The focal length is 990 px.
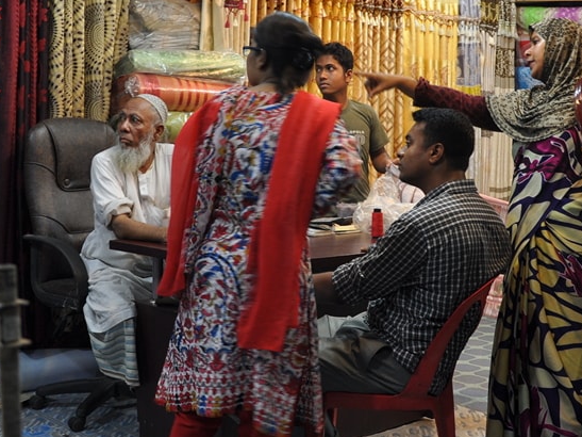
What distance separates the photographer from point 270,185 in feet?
8.82

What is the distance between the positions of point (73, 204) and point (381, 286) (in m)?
2.32

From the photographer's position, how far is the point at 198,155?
9.21ft

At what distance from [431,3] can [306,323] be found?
4451 millimetres

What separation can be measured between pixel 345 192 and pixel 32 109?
270 cm

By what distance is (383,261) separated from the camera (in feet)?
9.57

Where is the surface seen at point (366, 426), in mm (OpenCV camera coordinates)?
(313, 855, 4090)

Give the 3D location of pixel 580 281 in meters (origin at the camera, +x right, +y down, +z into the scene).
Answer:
(0.93, 0.20, 3.13)

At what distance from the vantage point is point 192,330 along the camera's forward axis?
9.30 feet

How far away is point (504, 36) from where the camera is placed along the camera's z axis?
7.47 metres

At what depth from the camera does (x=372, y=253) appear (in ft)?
9.65

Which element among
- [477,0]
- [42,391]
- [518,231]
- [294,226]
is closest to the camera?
[294,226]

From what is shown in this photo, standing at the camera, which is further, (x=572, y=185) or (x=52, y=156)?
(x=52, y=156)

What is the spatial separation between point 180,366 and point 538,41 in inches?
62.3

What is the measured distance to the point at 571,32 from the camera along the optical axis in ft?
10.5

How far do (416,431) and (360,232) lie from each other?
0.89 metres

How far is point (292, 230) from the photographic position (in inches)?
106

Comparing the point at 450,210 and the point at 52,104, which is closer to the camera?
the point at 450,210

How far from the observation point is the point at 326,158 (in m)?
2.70

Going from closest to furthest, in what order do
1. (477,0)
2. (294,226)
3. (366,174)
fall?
(294,226) → (366,174) → (477,0)

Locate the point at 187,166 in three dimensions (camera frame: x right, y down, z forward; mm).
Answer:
(-293, -148, 2834)

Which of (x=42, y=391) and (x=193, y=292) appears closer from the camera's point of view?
(x=193, y=292)

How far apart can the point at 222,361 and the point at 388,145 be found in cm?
395
